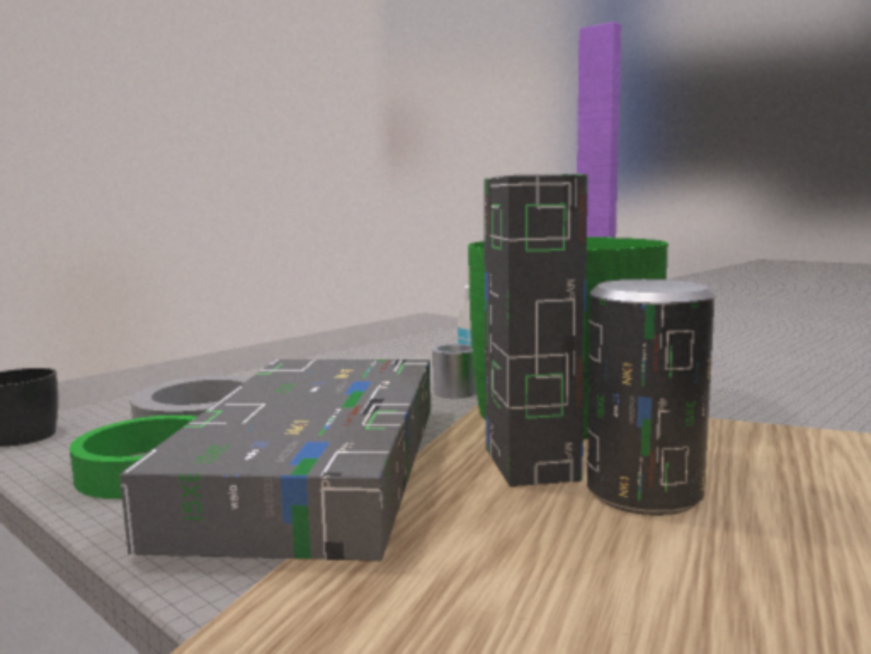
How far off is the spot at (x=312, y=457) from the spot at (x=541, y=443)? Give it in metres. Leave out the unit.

0.141

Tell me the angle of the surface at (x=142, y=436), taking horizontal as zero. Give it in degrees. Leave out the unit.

90

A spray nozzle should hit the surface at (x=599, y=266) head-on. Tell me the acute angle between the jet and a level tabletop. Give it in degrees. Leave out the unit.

0

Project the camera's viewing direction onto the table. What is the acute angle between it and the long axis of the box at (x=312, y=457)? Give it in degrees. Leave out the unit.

5

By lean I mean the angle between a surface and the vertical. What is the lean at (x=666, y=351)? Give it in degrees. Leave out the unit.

0

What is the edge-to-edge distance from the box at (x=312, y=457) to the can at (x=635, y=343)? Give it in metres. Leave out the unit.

0.107

